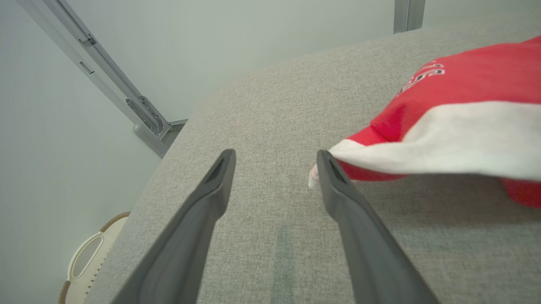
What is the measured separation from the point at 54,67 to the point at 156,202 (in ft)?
1.738

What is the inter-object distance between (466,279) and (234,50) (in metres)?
0.731

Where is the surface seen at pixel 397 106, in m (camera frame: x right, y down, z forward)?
(0.066, -0.020, 0.105)

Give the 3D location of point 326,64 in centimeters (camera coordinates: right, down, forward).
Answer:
(7.9, -11.2, 28.6)

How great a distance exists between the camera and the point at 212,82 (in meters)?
0.787

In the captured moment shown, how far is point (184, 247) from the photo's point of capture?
60 mm

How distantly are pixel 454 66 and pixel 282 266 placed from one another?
163mm

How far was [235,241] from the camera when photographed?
0.157 meters

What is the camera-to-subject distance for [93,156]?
0.538 metres

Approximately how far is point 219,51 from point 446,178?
0.715 metres

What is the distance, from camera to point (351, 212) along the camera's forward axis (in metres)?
0.072

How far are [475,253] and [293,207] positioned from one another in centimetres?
10.8

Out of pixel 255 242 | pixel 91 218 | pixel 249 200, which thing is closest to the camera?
pixel 255 242

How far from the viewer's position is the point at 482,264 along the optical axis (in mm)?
100

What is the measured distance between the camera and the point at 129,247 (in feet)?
0.639

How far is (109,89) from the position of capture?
23.54 inches

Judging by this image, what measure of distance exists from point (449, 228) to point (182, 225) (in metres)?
0.143

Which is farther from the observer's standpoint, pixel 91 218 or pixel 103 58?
pixel 103 58

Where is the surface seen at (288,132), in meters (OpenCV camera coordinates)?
(0.019, -0.013, 0.216)

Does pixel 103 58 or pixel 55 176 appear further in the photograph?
pixel 103 58

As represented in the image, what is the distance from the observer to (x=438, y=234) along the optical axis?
115 mm

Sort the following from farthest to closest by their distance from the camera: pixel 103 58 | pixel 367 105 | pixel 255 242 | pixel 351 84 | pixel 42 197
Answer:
pixel 103 58
pixel 42 197
pixel 351 84
pixel 367 105
pixel 255 242

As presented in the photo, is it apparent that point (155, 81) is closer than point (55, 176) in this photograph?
No
